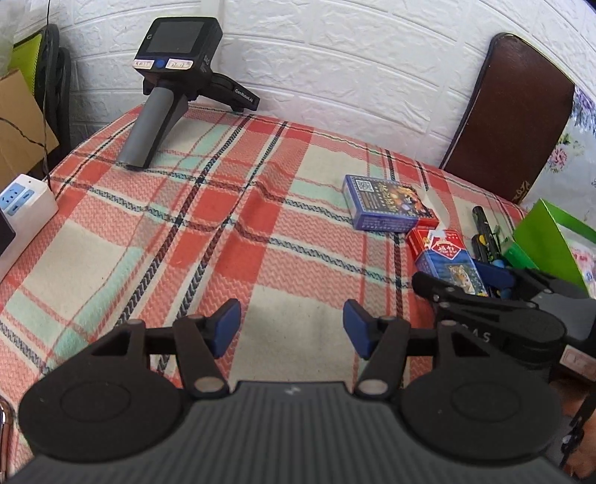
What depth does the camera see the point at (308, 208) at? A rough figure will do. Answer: Close to 244 mm.
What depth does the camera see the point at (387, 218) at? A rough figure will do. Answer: Close to 231 mm.
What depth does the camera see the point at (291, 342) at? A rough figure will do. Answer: Close to 163 mm.
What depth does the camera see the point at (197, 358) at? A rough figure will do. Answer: Close to 71 mm.
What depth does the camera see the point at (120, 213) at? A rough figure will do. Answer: Close to 209 mm.
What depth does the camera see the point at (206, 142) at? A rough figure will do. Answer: Close to 289 mm.
